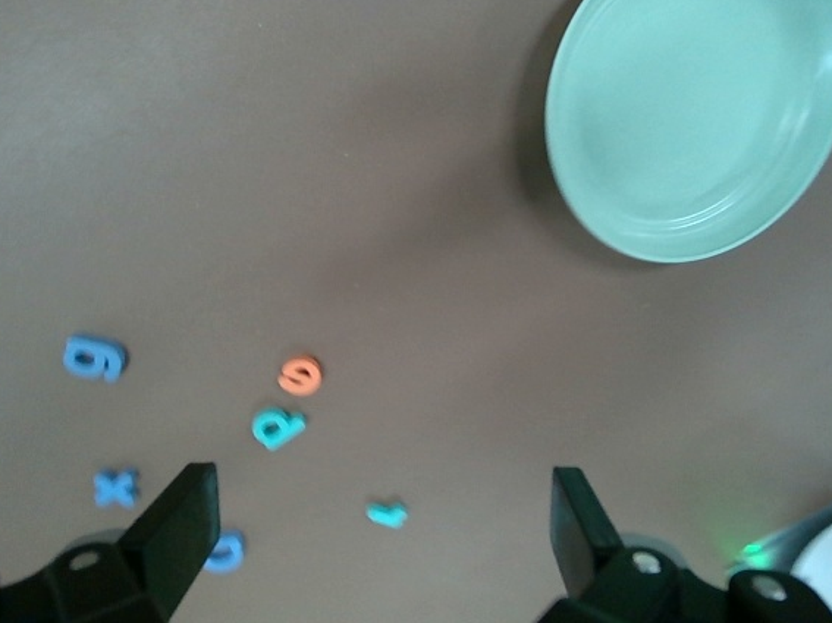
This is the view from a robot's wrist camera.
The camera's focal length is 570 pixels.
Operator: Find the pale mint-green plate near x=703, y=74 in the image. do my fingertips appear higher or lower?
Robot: lower
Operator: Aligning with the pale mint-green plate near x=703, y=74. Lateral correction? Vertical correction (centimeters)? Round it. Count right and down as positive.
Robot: +19, -16
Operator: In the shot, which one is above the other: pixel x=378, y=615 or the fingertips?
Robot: the fingertips
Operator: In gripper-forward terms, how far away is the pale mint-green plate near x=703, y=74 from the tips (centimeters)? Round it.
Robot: 21
